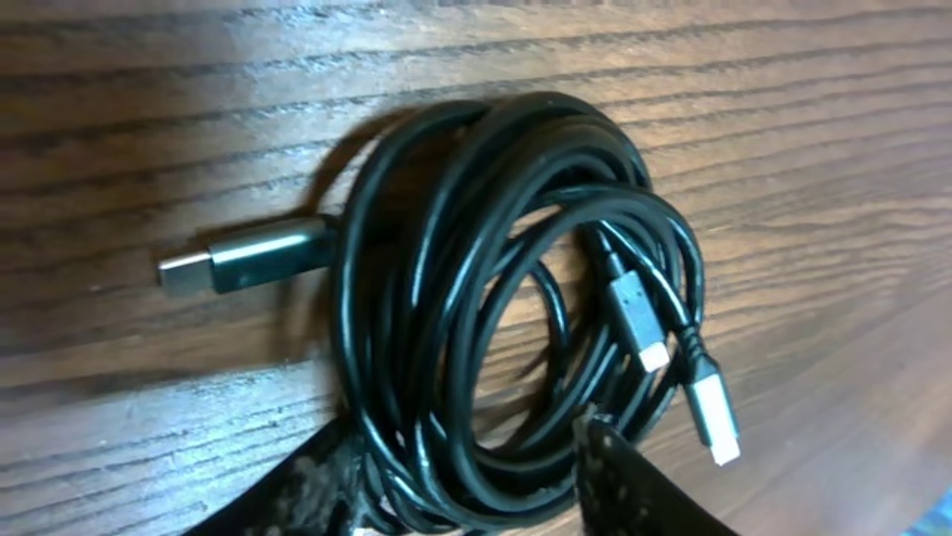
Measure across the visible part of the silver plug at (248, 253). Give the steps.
True size ≈ 1.1 cm
Endpoints: (243, 230), (256, 285)
Size in pixels = √((256 − 243)² + (285 − 230)²) = 57 px
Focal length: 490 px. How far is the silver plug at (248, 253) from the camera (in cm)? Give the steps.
Depth = focal length × true size ÷ size in pixels = 490 × 1.1 ÷ 57 = 9.5 cm
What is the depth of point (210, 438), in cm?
10.1
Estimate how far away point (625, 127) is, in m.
0.13
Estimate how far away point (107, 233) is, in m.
0.08
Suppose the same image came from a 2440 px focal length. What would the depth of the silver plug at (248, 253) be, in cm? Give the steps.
Depth = focal length × true size ÷ size in pixels = 2440 × 1.1 ÷ 57 = 47.1 cm
